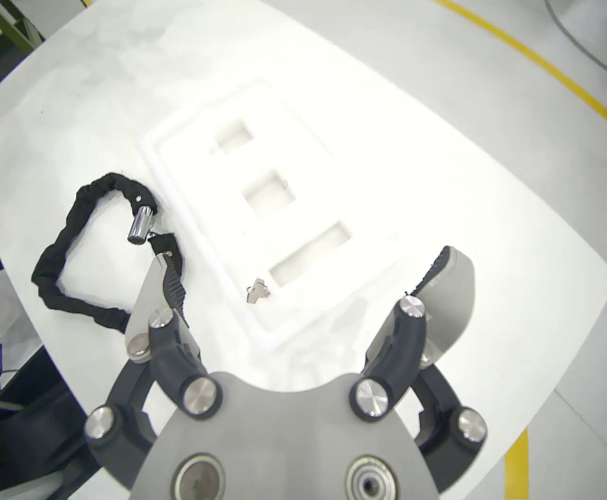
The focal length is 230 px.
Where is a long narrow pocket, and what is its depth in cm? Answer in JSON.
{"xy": [309, 255], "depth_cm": 25.0}
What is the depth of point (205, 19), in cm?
37.1
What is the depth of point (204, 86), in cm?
34.1
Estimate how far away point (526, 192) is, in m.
0.27
